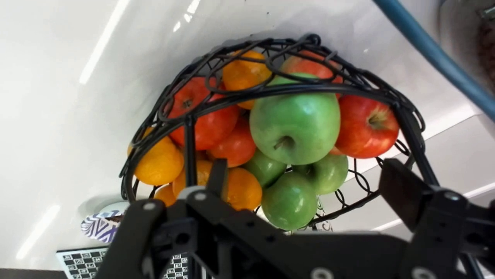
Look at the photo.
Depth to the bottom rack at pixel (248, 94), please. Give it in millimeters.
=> I'd say 188 mm.
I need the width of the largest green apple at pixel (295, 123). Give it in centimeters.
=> That'd be about 6.6 cm.
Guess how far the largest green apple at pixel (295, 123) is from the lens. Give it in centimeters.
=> Maybe 19.9 cm.
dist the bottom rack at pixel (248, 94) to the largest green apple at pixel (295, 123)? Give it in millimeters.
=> Straight line: 40 mm.
